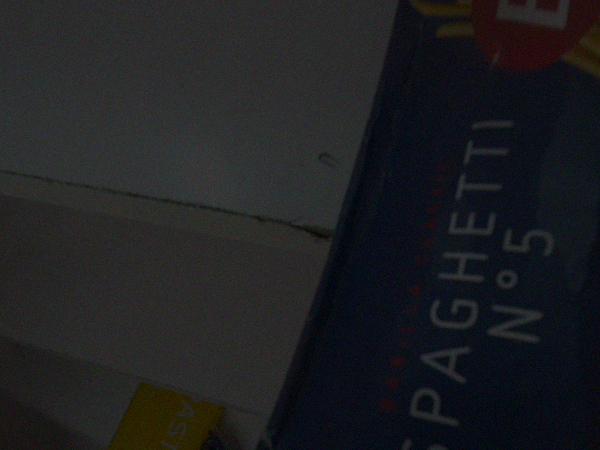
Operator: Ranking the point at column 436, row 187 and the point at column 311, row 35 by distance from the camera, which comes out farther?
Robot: the point at column 311, row 35
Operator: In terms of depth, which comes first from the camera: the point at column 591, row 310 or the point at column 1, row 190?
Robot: the point at column 591, row 310
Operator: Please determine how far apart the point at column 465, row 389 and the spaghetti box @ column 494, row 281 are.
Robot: about 1.9 cm
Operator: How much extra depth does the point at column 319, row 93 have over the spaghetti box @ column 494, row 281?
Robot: about 9.1 cm
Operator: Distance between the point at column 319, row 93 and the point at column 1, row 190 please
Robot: about 12.1 cm
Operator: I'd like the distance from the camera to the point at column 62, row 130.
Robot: about 20.8 cm
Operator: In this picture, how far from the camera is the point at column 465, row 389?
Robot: about 9.5 cm
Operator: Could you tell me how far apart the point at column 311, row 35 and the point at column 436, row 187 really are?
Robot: about 10.7 cm
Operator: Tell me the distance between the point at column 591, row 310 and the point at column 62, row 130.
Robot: about 18.0 cm
